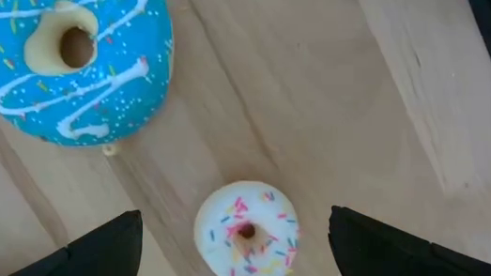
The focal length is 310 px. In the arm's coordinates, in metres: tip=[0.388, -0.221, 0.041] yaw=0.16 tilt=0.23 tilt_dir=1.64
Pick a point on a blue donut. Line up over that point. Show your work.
Blue donut: pixel (86, 107)
Spot straight below the gripper: (226, 197)
Offset right in the picture ≈ -0.055 m
Offset up in the picture ≈ 0.039 m
Picture right, in the arm's axes = (cos(yaw), sin(yaw)) = (cos(0.16), sin(0.16)) = (0.987, 0.159)
Picture up, in the arm's axes = (-sin(yaw), cos(yaw)) = (-0.159, 0.987)
Move = offset right * picture right + offset up * picture up = -0.055 * (0.987, 0.159) + 0.039 * (-0.159, 0.987) = (-0.060, 0.030) m
New position = tip + move = (0.388, -0.221) + (-0.060, 0.030) = (0.328, -0.191) m
Length of the move = sqrt((-0.060)^2 + 0.030^2) = 0.067 m
Lined up to begin with (within 0.02 m)? 0.067 >= 0.02, so no
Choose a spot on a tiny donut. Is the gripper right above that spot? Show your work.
Tiny donut: pixel (245, 223)
Spot straight below the gripper: (226, 197)
Offset right in the picture ≈ 0.010 m
Offset up in the picture ≈ -0.015 m
Picture right, in the arm's axes = (cos(yaw), sin(yaw)) = (cos(0.16), sin(0.16)) = (0.987, 0.159)
Picture up, in the arm's axes = (-sin(yaw), cos(yaw)) = (-0.159, 0.987)
Move = offset right * picture right + offset up * picture up = 0.010 * (0.987, 0.159) + (-0.015) * (-0.159, 0.987) = (0.012, -0.013) m
New position = tip + move = (0.388, -0.221) + (0.012, -0.013) = (0.400, -0.234) m
Length of the move = sqrt(0.012^2 + (-0.013)^2) = 0.018 m
Lined up (within 0.02 m)? 0.018 < 0.02, so yes
